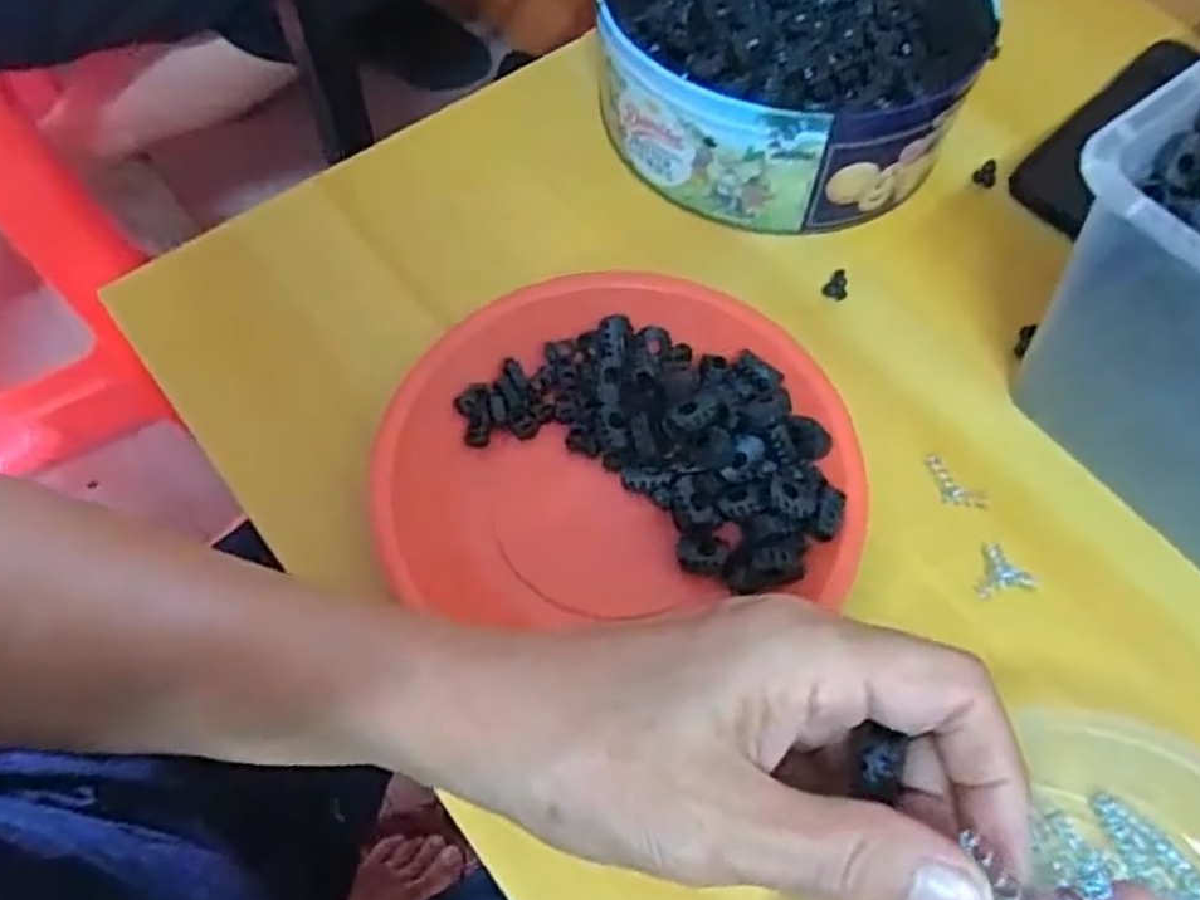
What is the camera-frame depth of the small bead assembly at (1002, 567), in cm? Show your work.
Edges: (975, 586), (1037, 586)
Physical span across the view ~ 2.6 cm
Span in the image = 1037 - 975 = 62 px
Focal length ~ 920 px
Depth = focal length * physical span / span in the image = 920 * 2.6 / 62 = 38.6 cm
